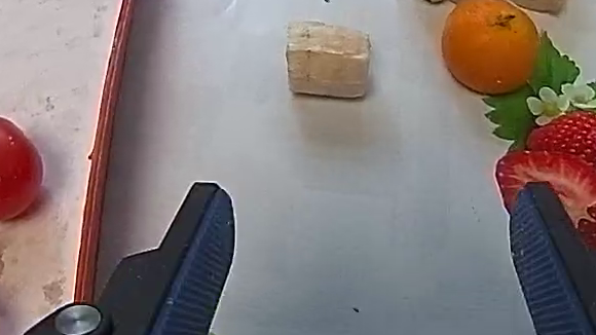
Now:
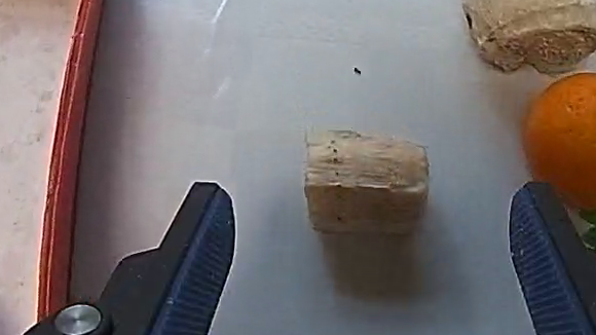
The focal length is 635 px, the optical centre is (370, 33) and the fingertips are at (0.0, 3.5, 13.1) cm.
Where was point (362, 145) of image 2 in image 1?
[326, 29]
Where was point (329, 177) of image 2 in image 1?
[303, 45]
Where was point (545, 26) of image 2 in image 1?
out of view
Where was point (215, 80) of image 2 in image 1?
[225, 3]
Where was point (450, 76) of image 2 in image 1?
[392, 3]
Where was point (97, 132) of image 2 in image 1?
[139, 33]
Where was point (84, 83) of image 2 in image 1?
out of view
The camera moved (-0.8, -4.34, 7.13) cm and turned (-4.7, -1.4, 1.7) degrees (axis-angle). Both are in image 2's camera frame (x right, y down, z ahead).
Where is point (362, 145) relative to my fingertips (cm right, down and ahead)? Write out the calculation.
Same point in image 1: (326, 29)
Lens distortion: small
Corrected for the turn = (326, 29) rotated by (4.7, 1.4, -1.7) degrees = (341, -22)
Disparity in y = -22 - 145 = -167 px
Pixels from centre = -22 - 33 = -55 px
Depth = (focal length × move down - pixels from centre × move ahead) / disparity = (635 × (-4.34) - (-55) × 7.13) / (-167) = (-2755.9 - (-392.15)) / (-167) = -2363.75 / (-167) = 14.2 cm
Right of the camera = (x - centre x) × depth / focal length = (362 - 370) × 14.2 / 635 = -0.2 cm
Down from the camera = (y - centre y) × depth / focal length = (145 - 33) × 14.2 / 635 = 2.5 cm
Offset = (right, down, depth) - fingertips = (-0.2, 2.5, 14.2) - (0.0, 3.5, 13.1) = (-0.2, -1.0, 1.1) cm
Would the fingertips close on that exact spot? maybe
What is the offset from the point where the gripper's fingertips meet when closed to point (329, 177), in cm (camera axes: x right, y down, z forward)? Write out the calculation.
Same point in image 1: (303, 45)
Lens distortion: small
Corrected for the turn = (303, 45) rotated by (4.7, 1.4, -1.7) degrees = (318, -5)
Disparity in y = -5 - 177 = -182 px
Pixels from centre = -5 - 33 = -38 px
Depth = (focal length × move down - pixels from centre × move ahead) / disparity = (635 × (-4.34) - (-38) × 7.13) / (-182) = (-2755.9 - (-270.94)) / (-182) = -2484.96 / (-182) = 13.7 cm
Right of the camera = (x - centre x) × depth / focal length = (329 - 370) × 13.7 / 635 = -0.9 cm
Down from the camera = (y - centre y) × depth / focal length = (177 - 33) × 13.7 / 635 = 3.1 cm
Offset = (right, down, depth) - fingertips = (-0.9, 3.1, 13.7) - (0.0, 3.5, 13.1) = (-0.9, -0.4, 0.6) cm
Would the fingertips close on that exact spot? maybe
